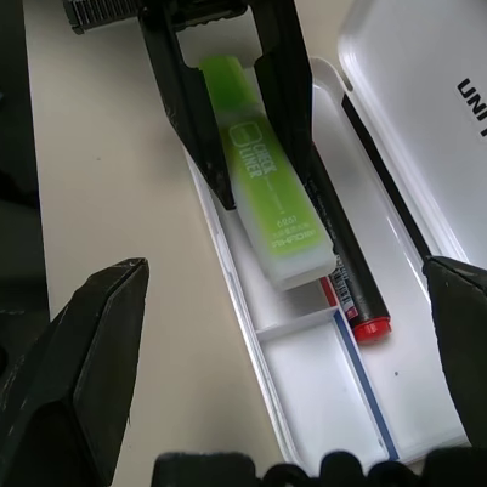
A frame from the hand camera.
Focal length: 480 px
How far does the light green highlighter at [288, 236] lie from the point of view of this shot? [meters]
around 0.161m
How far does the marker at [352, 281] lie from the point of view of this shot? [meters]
around 0.194m
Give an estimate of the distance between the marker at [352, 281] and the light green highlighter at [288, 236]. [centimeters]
around 4.7cm
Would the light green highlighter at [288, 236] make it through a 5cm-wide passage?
yes
